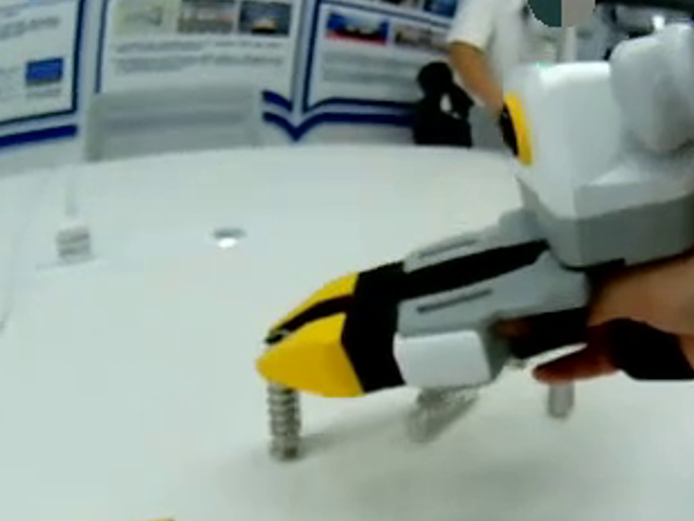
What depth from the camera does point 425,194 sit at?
0.764 m

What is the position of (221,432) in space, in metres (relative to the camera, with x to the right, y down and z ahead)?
(-0.069, 0.087, 0.233)

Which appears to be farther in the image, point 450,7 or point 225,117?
point 450,7

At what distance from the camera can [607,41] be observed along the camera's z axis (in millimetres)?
2234

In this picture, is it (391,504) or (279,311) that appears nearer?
(391,504)

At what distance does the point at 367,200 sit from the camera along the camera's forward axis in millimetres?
687

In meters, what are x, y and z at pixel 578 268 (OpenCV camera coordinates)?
(0.074, 0.002, 0.140)

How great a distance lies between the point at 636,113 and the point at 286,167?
81.4cm

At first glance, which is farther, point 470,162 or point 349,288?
point 470,162

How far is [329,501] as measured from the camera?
0.194 meters

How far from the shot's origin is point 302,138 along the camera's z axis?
2.423 meters

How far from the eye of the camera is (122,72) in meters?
1.822

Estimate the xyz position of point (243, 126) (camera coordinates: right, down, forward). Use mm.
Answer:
(-258, -322, 1111)

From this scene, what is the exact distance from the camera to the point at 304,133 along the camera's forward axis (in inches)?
95.15

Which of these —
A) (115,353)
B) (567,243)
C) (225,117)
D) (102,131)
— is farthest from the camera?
(225,117)

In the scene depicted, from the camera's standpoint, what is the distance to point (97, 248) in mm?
462

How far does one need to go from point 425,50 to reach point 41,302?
2.650 metres

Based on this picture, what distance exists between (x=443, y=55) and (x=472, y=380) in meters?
2.860

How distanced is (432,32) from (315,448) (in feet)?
9.083

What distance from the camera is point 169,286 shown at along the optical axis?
389 millimetres

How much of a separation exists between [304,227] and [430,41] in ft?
7.934

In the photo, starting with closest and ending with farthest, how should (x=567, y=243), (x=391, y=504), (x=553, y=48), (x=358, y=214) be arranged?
(x=567, y=243), (x=391, y=504), (x=358, y=214), (x=553, y=48)

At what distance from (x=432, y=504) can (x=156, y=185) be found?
26.75 inches
